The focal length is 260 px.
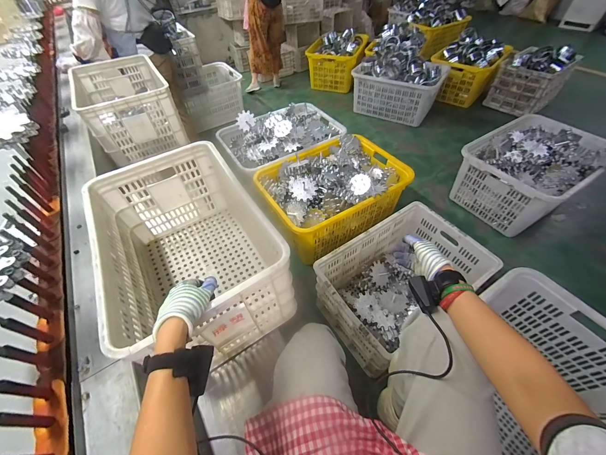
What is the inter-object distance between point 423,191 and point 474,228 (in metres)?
0.397

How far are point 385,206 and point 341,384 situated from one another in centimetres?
114.8

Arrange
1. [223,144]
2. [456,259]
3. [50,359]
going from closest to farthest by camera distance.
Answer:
[50,359], [456,259], [223,144]

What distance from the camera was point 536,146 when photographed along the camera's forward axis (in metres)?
1.333

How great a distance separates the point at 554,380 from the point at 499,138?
1.595m

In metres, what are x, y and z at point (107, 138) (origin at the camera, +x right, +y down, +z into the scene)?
(-0.790, -0.359, 1.042)

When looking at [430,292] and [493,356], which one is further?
[430,292]

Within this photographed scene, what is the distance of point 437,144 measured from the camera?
1.944 metres

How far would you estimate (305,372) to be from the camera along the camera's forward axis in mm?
553

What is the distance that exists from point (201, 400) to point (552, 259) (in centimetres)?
168.8

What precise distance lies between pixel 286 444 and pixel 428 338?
0.325m

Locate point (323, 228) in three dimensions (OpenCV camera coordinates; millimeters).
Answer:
(103, 6, 1291)

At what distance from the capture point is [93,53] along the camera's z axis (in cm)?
138.3

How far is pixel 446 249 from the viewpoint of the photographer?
1.242 meters

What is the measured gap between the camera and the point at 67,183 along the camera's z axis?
831mm

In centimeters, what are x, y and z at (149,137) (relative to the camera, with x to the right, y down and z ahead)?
(-67.1, -39.4, 112.6)

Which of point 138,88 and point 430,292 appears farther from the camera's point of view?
point 138,88

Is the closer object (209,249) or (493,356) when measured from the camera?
(493,356)

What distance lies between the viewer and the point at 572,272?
128.4 centimetres

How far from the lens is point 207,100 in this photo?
2.245 m

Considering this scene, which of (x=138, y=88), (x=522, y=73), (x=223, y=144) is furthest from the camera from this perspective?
(x=522, y=73)

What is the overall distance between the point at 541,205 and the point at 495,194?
20.5 cm

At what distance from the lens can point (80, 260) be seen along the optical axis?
65.6cm
